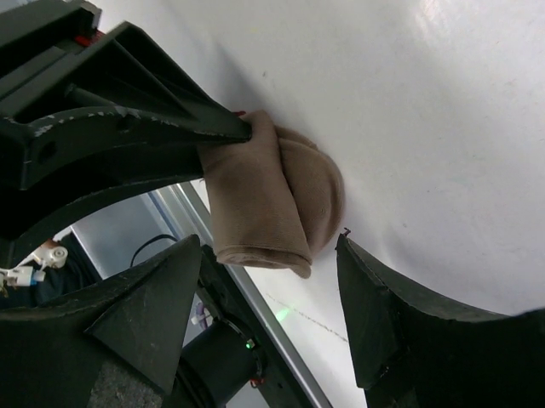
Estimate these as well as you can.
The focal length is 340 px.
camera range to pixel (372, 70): 0.142 m
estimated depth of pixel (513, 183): 0.124 m
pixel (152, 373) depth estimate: 0.095 m
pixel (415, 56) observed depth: 0.128 m
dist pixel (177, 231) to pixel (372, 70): 0.262 m
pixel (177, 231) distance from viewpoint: 0.343 m
